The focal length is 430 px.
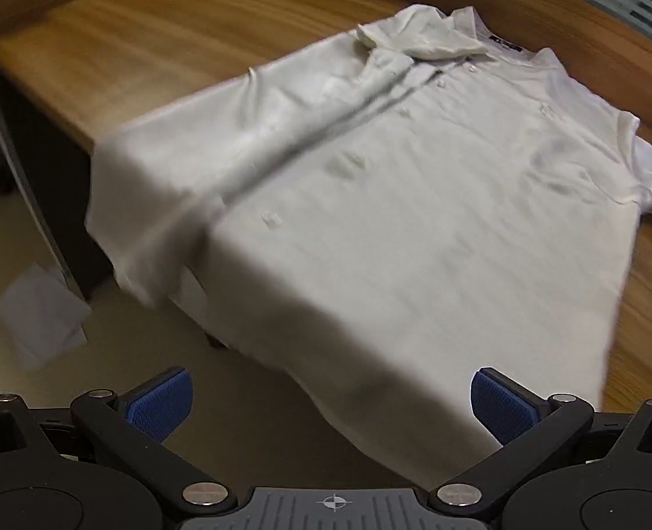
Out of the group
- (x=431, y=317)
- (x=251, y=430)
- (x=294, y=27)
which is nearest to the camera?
(x=431, y=317)

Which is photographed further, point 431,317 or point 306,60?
point 306,60

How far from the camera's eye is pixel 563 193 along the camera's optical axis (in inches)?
13.38

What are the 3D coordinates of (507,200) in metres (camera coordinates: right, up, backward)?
(0.146, 0.052, -0.323)

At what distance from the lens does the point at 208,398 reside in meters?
0.91

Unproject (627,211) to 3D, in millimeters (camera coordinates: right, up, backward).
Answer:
(285, 50, -334)

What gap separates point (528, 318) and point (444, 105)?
243 millimetres

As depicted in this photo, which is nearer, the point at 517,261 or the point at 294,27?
the point at 517,261

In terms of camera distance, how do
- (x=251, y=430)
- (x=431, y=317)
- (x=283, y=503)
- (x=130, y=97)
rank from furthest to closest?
(x=251, y=430), (x=130, y=97), (x=431, y=317), (x=283, y=503)

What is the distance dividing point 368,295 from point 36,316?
1048 mm

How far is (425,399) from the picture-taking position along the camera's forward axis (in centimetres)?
22.4

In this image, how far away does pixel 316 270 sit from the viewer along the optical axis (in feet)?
0.85

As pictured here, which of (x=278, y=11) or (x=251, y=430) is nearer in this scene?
(x=278, y=11)

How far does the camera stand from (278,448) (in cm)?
86.7

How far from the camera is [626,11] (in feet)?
1.48

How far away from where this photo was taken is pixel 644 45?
17.96 inches

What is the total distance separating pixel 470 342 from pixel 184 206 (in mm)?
199

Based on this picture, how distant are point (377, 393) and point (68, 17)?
666 mm

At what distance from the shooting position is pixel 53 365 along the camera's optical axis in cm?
87.5

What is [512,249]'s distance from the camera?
0.954 feet

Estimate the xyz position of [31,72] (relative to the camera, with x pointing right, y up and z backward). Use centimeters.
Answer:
(-35.4, 22.5, -38.5)

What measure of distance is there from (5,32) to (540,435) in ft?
2.54

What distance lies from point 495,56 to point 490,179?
0.30 m
